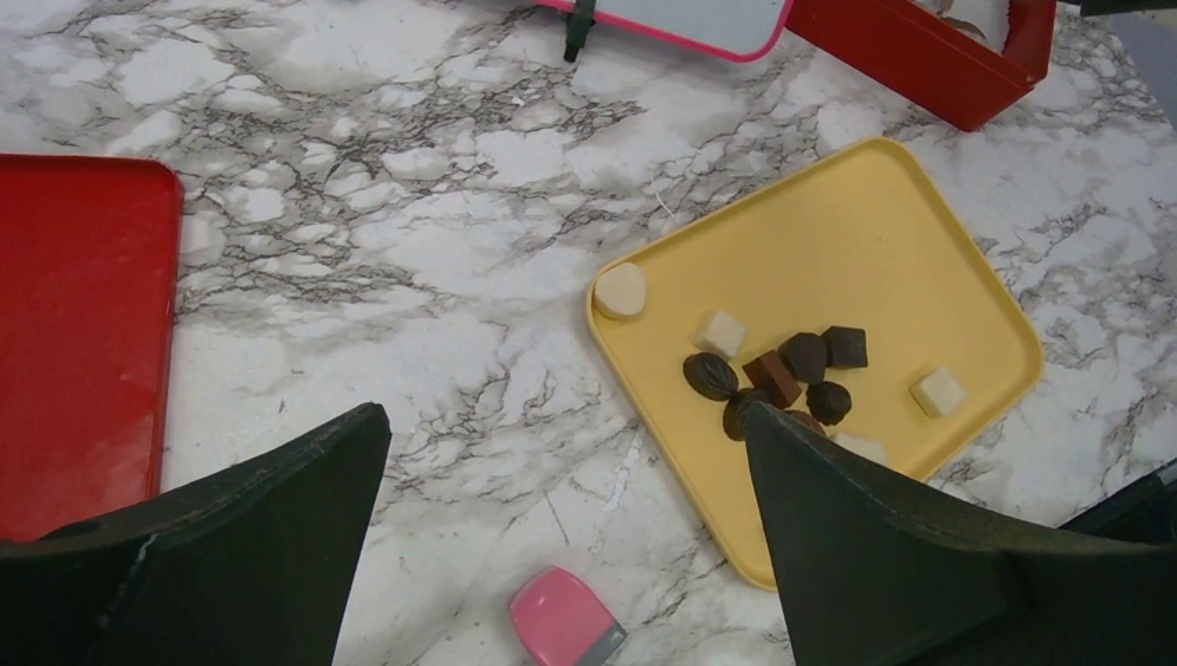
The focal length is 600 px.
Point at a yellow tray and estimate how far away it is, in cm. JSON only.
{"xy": [844, 249], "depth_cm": 43.4}
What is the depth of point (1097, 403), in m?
0.463
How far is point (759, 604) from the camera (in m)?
0.349
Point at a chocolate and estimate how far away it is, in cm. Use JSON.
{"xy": [708, 373], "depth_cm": 36.4}
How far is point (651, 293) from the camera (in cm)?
38.3
